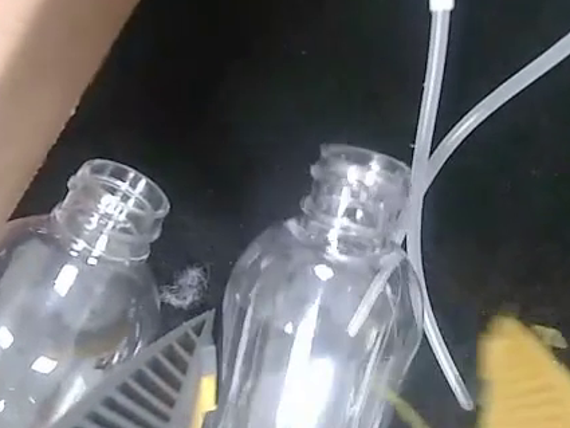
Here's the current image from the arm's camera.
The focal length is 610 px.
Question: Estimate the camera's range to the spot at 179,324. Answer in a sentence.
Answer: The camera is 16.2 centimetres from the spot at 179,324.

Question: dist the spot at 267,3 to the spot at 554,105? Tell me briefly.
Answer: roughly 6.7 centimetres

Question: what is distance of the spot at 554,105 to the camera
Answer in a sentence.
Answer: It's roughly 13.7 centimetres from the lens.

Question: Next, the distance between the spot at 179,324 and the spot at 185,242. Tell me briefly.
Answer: About 2.4 centimetres, straight-line.

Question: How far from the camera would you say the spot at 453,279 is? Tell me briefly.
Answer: 15.2 centimetres from the camera.

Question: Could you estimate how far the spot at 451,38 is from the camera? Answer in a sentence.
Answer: That's 13.5 centimetres.

